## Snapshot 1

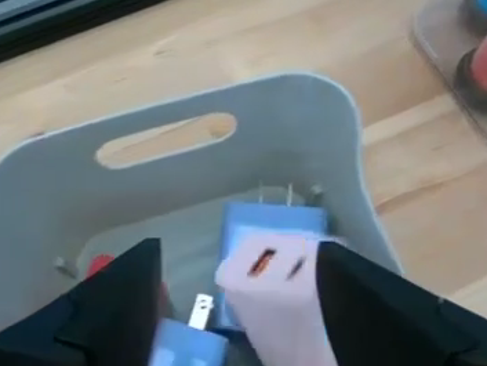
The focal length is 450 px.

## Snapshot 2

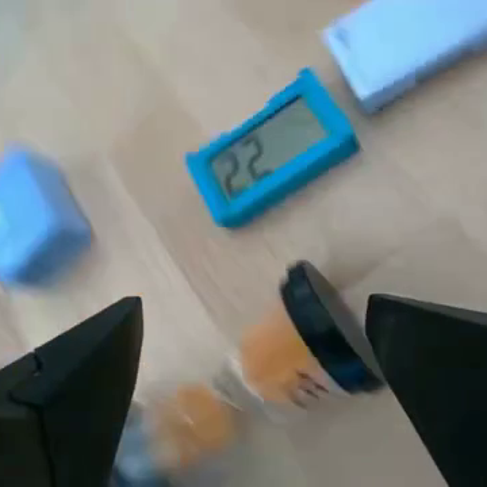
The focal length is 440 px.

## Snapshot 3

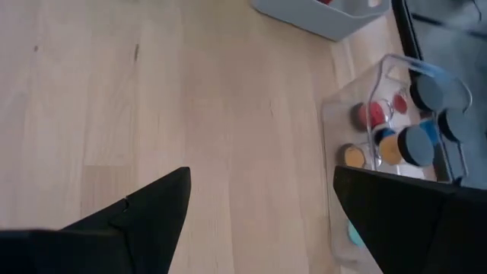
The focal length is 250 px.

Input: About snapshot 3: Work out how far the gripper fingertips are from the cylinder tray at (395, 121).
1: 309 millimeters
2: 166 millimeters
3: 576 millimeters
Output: 1
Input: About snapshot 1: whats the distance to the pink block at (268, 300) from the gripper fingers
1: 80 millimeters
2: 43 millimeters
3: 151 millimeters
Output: 2
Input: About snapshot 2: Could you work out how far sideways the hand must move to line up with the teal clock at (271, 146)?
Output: 10 millimeters right
